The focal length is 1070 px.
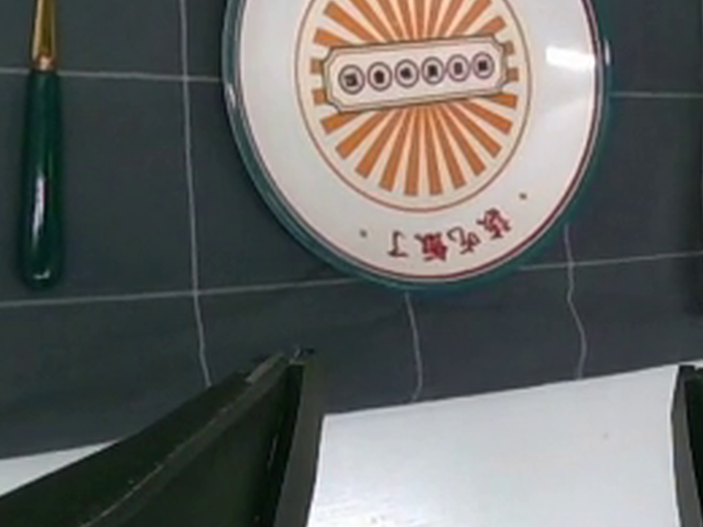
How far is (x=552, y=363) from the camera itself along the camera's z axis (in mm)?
540

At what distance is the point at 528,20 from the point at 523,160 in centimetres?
7.0

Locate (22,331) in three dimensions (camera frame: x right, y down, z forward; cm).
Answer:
(-12.3, 2.6, 43.2)

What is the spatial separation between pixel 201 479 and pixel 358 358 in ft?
1.250

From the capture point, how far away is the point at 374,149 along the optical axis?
0.491 m

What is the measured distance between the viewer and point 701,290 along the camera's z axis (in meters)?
0.588

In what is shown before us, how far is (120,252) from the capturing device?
0.447 metres

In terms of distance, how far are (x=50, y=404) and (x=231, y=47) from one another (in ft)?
0.522

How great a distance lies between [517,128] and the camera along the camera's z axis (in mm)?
525

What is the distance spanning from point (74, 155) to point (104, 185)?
0.052 ft

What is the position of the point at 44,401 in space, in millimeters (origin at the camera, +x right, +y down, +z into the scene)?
(-116, 53, 434)

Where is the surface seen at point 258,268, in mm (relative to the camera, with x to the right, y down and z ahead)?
(-39, 2, 472)

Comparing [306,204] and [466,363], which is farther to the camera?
[466,363]

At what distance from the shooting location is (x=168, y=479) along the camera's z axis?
0.103 m

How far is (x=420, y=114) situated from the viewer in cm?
50.1

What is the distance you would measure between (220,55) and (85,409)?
15.4 cm

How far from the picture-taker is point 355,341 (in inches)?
19.32

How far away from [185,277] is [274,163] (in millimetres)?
61

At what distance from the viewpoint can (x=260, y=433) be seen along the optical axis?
133mm
